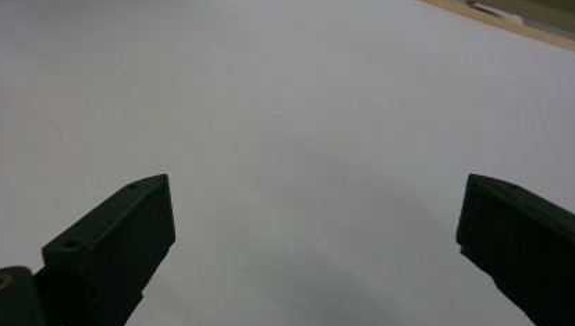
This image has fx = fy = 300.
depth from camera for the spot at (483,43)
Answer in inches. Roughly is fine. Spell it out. Eleven inches
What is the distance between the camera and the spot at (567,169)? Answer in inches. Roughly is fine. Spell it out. Eight inches
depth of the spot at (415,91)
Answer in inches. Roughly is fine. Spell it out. Nine inches
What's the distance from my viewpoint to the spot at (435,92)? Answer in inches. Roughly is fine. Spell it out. Nine inches
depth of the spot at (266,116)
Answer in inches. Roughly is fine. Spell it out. Eight inches
